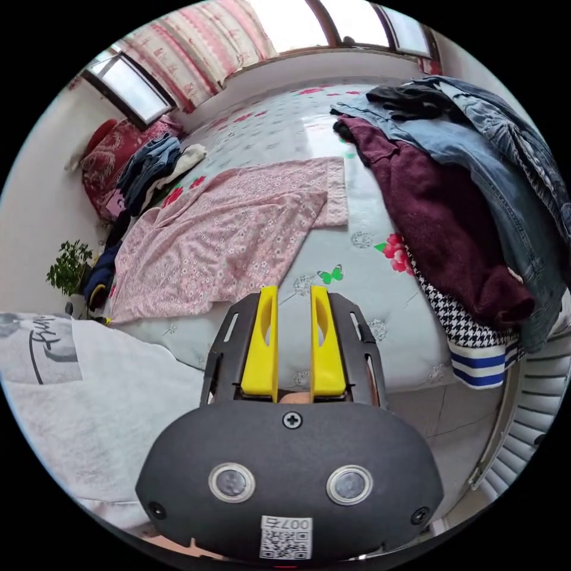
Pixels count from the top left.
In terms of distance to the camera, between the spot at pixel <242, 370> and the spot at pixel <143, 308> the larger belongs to the spot at pixel <143, 308>.
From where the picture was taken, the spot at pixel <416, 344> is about 177 mm away.
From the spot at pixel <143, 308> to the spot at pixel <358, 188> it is 619 mm.
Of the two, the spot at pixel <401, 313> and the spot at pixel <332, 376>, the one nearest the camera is the spot at pixel <332, 376>.
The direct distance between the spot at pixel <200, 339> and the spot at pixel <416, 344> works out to 352 mm.
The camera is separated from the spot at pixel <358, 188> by 277 mm.
